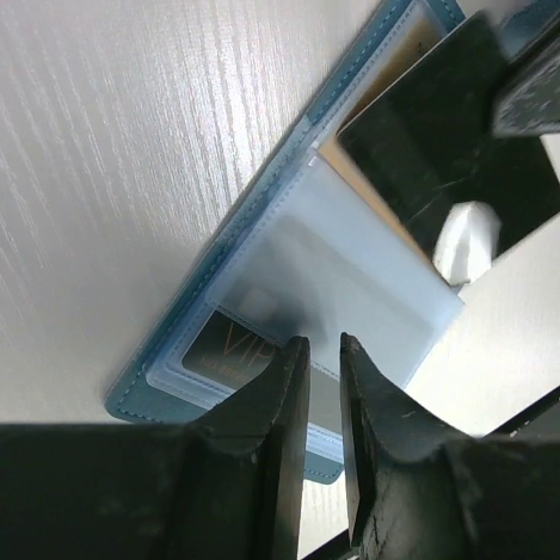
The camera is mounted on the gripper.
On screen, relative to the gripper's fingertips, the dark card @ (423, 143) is higher.
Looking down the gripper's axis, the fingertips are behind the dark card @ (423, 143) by 4.6 centimeters.
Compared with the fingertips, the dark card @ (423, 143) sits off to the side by 3.1 centimeters to the right.
